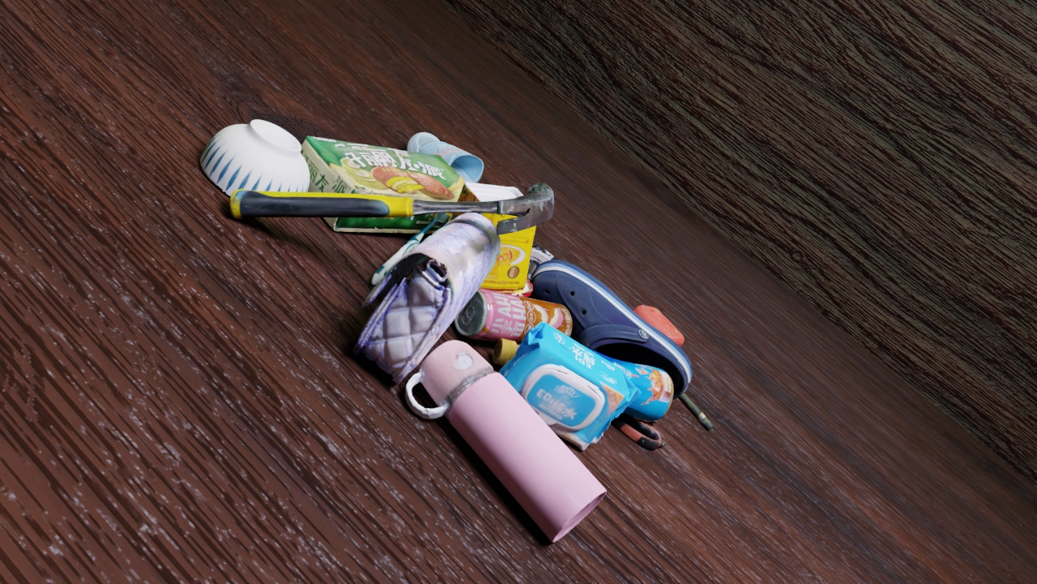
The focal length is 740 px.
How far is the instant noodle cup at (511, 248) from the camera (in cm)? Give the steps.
Opposite edges: (490, 184), (516, 292)
True size across the view ≈ 13.6 cm
Size in pixels = √((516 - 490)² + (292 - 184)²) = 111 px
Distance from the camera = focal length × true size / size in pixels = 740 × 13.6 / 111 = 90.7 cm
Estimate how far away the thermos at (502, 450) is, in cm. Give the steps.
Opposite edges: (422, 361), (587, 514)
True size across the view ≈ 20.2 cm
Size in pixels = √((587 - 422)² + (514 - 361)²) = 225 px
Distance from the camera = focal length × true size / size in pixels = 740 × 20.2 / 225 = 66.4 cm
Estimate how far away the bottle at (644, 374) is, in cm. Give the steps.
Opposite edges: (496, 344), (671, 403)
True size across the view ≈ 21.5 cm
Size in pixels = √((671 - 496)² + (403 - 344)²) = 185 px
Distance from the camera = focal length × true size / size in pixels = 740 × 21.5 / 185 = 86.0 cm
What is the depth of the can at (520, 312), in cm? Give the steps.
Opposite edges: (457, 316), (572, 327)
True size across the view ≈ 13.7 cm
Size in pixels = √((572 - 457)² + (327 - 316)²) = 116 px
Distance from the camera = focal length × true size / size in pixels = 740 × 13.7 / 116 = 87.4 cm
